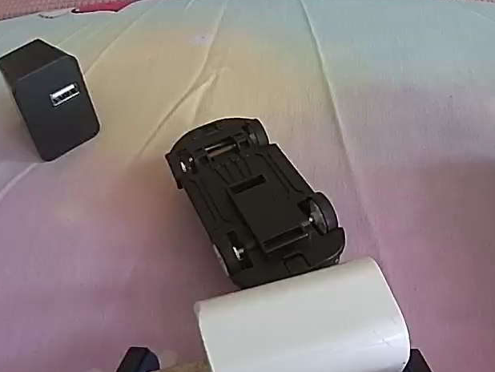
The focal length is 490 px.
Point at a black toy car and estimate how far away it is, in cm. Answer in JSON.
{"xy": [270, 228], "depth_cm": 13.4}
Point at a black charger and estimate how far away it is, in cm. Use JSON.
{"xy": [43, 76], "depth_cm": 18.2}
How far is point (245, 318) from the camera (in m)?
0.10
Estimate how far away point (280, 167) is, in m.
0.15
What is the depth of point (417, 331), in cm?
13.5
